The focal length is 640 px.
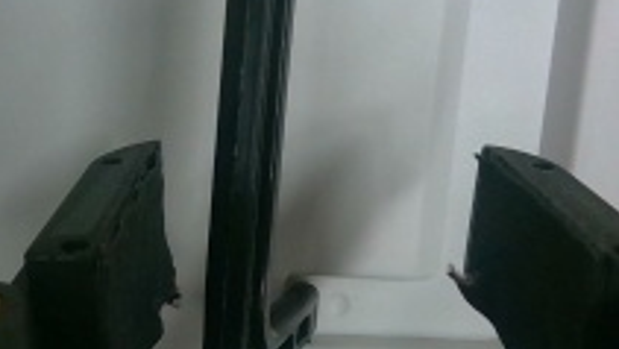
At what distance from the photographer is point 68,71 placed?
0.140 metres

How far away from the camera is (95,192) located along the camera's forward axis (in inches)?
3.39

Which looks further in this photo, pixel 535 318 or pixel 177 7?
pixel 177 7

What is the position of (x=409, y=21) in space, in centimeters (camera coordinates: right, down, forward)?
(2.3, -3.5, 14.8)

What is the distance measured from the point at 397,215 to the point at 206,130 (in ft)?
0.160

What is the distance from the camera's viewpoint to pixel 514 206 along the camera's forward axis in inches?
3.74

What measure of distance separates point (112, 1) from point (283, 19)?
7.3 centimetres

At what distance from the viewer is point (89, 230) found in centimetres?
7.6

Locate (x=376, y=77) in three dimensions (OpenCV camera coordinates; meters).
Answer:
(0.015, -0.022, 0.148)

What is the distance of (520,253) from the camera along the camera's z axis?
0.306 feet

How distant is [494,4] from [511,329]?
8.4cm

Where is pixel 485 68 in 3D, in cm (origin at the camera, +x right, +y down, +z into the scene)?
(4.1, -2.5, 15.2)

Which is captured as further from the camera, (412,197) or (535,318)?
(412,197)

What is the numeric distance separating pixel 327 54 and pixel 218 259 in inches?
2.70

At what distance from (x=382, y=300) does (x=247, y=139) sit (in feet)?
0.268

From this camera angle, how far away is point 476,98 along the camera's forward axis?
153mm

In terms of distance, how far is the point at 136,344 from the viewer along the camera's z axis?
0.083 metres

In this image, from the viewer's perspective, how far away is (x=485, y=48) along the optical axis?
0.498ft

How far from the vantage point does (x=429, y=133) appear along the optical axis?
152mm

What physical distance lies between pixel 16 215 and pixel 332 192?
0.233ft

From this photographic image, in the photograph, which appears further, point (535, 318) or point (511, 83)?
point (511, 83)
